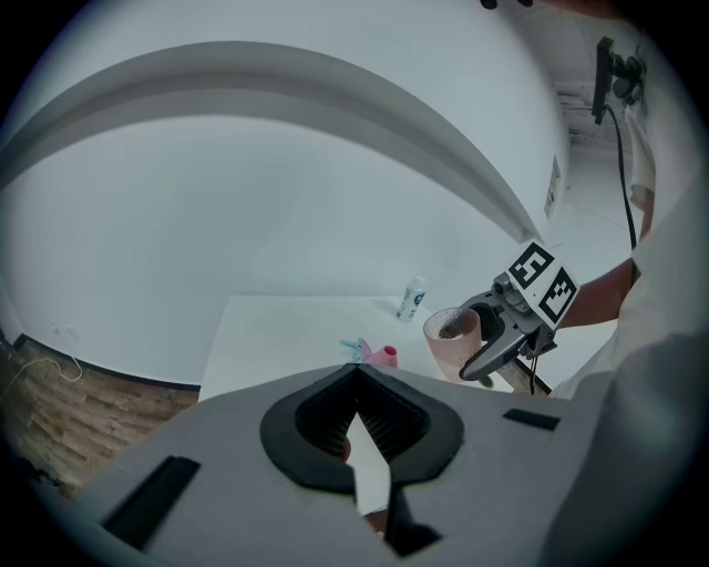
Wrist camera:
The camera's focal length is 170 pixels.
Seen from the camera, pixel [236, 153] lies at a depth of 349 millimeters.
The depth of pixel [217, 331] is 356 millimeters.
Taking depth into account, pixel [441, 398] and pixel [296, 404] are 64 millimeters apart.
The additional distance from the camera to pixel [243, 301], beyond pixel [247, 323], is 72 millimeters.
From the camera, pixel [330, 340] is more distant than pixel [441, 398] by 383 millimeters.
The estimated distance from pixel [243, 301] to pixel [247, 323] is 111 millimeters.
distance from pixel [330, 340] to pixel [236, 153] is roughly 611 millimeters
